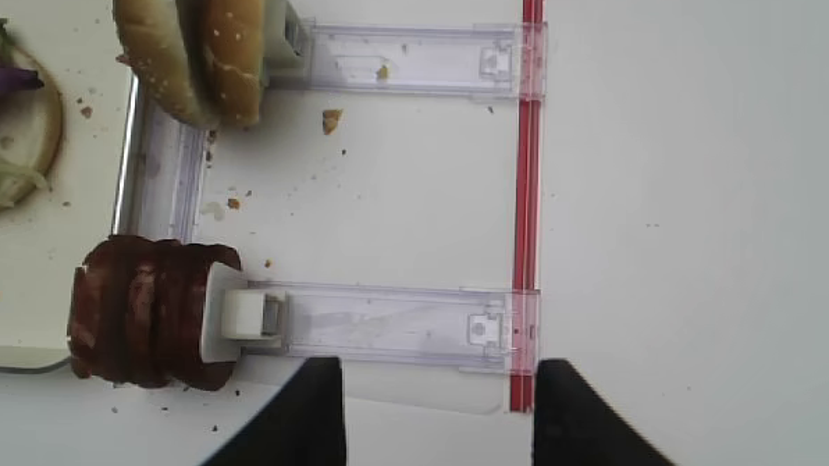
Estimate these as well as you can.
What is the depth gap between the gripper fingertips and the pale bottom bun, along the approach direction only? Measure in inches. 8.7
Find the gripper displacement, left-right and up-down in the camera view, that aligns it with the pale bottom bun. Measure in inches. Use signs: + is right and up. [-7.6, +0.1]
